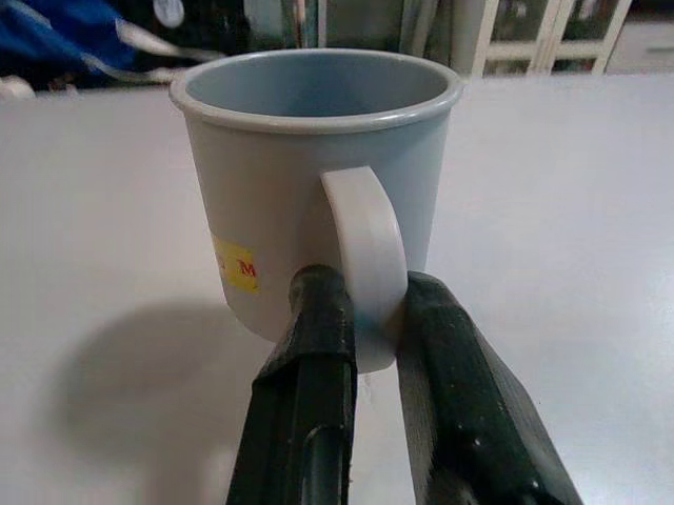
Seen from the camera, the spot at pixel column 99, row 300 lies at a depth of 22 centimetres.
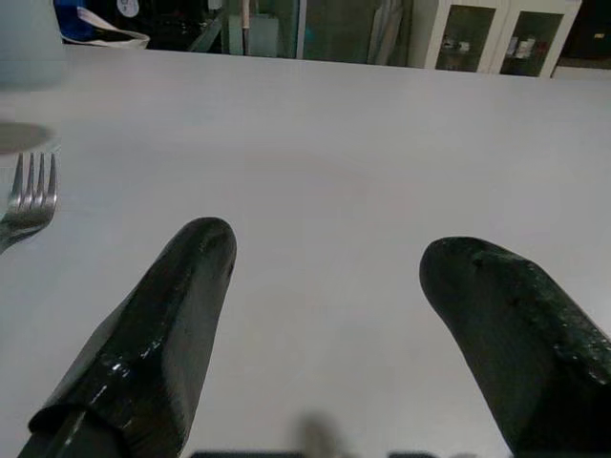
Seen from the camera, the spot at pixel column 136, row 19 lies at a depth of 84 centimetres.
